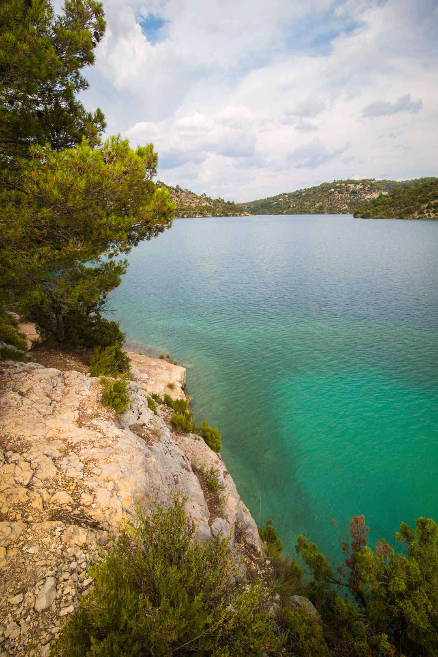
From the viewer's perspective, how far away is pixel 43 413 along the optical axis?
7684 millimetres

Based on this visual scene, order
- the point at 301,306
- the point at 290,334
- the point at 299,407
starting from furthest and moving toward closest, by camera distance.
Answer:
the point at 301,306
the point at 290,334
the point at 299,407

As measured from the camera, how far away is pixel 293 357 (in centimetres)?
2272

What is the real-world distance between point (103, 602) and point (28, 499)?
3.20 m

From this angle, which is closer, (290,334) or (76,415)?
(76,415)

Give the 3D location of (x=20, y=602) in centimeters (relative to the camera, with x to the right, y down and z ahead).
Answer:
(-282, 389, 410)

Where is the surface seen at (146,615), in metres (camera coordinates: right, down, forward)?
(-0.85, 3.37, 3.39)

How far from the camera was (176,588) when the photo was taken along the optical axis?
12.3ft

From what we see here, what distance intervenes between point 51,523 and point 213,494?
5515 millimetres

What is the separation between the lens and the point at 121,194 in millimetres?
8711

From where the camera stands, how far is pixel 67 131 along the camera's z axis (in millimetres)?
9742

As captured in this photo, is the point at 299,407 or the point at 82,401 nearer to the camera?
the point at 82,401

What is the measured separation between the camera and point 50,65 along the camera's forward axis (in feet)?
24.3

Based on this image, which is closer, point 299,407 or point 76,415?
point 76,415

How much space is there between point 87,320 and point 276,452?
37.9 ft

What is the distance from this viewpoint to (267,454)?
14383 millimetres

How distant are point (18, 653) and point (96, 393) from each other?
596 cm

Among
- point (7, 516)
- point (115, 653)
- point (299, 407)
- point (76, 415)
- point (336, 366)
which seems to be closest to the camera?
point (115, 653)

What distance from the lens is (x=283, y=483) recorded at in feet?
42.3

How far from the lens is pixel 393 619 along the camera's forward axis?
232 inches

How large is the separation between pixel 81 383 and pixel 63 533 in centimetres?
493

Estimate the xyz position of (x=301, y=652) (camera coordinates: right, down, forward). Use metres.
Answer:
(1.53, 6.02, 5.37)

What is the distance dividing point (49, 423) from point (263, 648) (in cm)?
639
